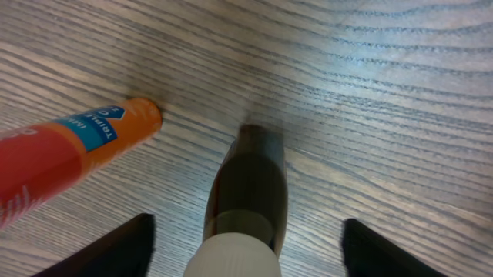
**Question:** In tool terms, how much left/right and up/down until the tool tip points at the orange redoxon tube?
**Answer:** 2.7 in left and 1.2 in up, roughly.

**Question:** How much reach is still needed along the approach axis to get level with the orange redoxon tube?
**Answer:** Approx. 0.3 in.

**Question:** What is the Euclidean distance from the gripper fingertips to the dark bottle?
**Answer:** Roughly 0.5 in.

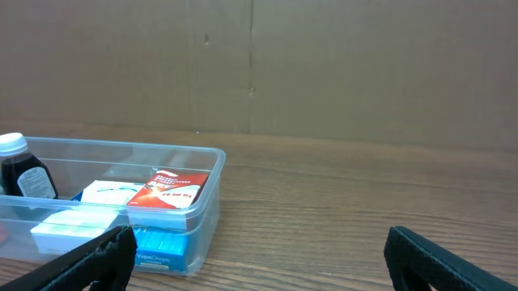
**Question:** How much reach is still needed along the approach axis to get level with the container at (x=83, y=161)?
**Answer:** Approx. 10.4 in.

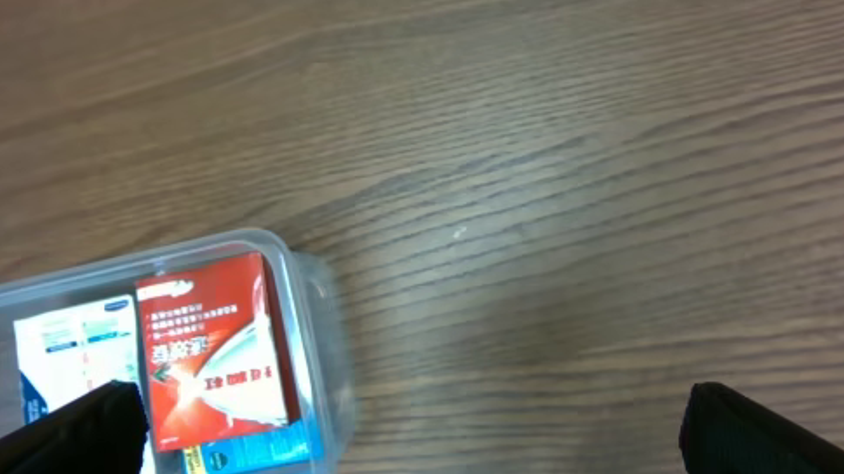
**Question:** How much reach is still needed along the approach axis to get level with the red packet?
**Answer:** Approx. 5.8 in.

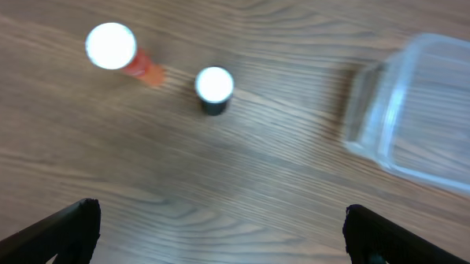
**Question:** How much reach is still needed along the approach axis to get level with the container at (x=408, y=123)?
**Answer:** Approx. 9.0 in.

